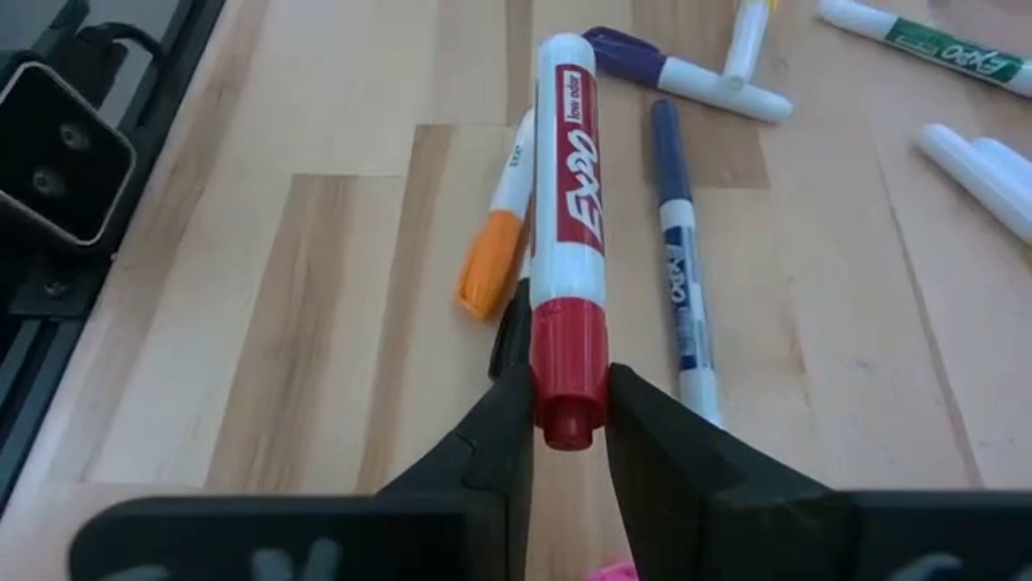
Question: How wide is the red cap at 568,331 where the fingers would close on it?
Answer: 14 mm

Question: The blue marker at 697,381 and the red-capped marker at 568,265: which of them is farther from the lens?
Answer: the blue marker

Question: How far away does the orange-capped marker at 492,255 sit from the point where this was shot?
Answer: 167 mm

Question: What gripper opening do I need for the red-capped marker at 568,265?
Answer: 15 mm

